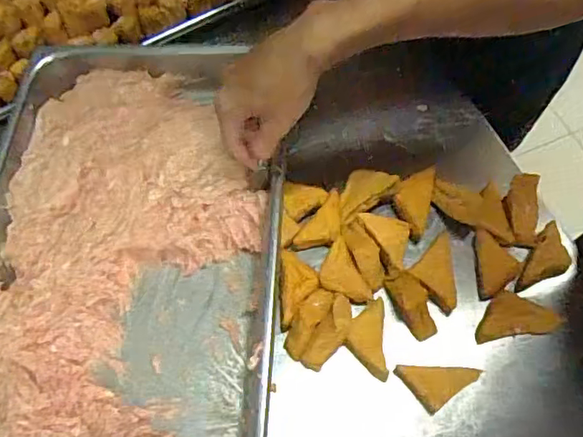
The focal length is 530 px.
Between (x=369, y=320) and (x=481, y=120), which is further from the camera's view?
(x=481, y=120)

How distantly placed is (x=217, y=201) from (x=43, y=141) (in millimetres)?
233

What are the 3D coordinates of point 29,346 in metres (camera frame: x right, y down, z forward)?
(-0.266, 0.130, 0.536)

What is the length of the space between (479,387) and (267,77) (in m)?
0.38

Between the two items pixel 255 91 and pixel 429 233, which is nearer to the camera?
pixel 255 91

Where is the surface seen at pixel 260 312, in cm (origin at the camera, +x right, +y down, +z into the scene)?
(-3.3, 9.9, 55.3)

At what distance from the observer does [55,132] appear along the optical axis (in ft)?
2.08

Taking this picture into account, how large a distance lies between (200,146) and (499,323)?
37.8 cm

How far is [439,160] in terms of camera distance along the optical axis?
2.192 feet

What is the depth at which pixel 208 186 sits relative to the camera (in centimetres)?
57.9

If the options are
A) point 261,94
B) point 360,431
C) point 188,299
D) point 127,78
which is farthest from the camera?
point 127,78

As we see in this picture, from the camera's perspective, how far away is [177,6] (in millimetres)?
735

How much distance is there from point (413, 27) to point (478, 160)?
0.941 ft

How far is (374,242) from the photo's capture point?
22.24 inches

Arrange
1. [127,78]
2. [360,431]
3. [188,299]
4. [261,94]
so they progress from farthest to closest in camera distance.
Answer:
[127,78], [188,299], [360,431], [261,94]

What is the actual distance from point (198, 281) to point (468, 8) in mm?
384

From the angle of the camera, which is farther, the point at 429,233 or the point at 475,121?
the point at 475,121

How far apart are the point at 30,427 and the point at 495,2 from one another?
548 millimetres

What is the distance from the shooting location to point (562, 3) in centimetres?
40.0

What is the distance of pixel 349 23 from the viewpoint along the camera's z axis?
16.50 inches

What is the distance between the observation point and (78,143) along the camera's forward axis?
24.83 inches

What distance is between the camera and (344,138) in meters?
0.67

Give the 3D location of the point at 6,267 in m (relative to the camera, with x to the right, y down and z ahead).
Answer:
(-0.311, 0.054, 0.576)
